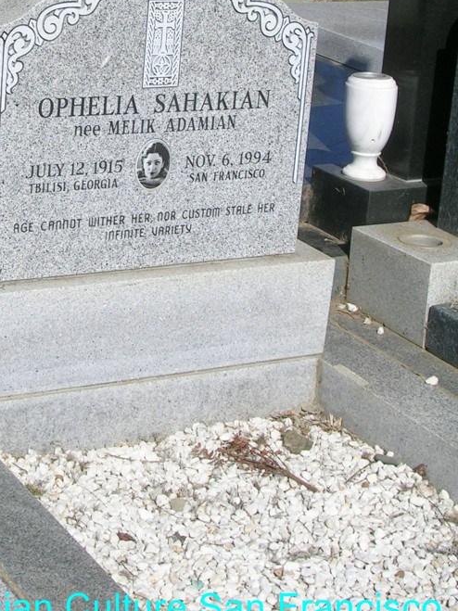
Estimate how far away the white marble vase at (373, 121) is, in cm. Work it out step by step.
Endpoints: (372, 72), (368, 182)
Physical span ≈ 28.3 cm
Apparent span = sqrt((372 - 368)^2 + (182 - 72)^2) = 110 px
Focal length ≈ 1630 px
Distance = focal length * physical span / apparent span = 1630 * 28.3 / 110 = 419.4 cm
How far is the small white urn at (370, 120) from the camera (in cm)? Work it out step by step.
Endpoints: (371, 72), (367, 182)
Physical span ≈ 28.3 cm
Apparent span = sqrt((371 - 367)^2 + (182 - 72)^2) = 110 px
Distance = focal length * physical span / apparent span = 1630 * 28.3 / 110 = 419.4 cm
